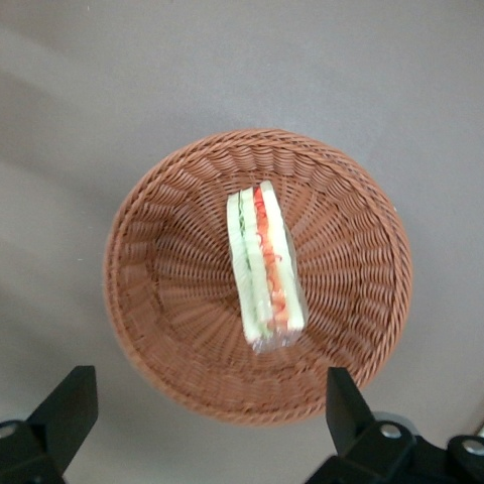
Report the distance the sandwich lies ahead of the fingertips along the gripper's heading. -> 16.3 cm
Am I to the right of the sandwich, meaning I should slide left? Write 1 for yes and 0 for no. -> 0
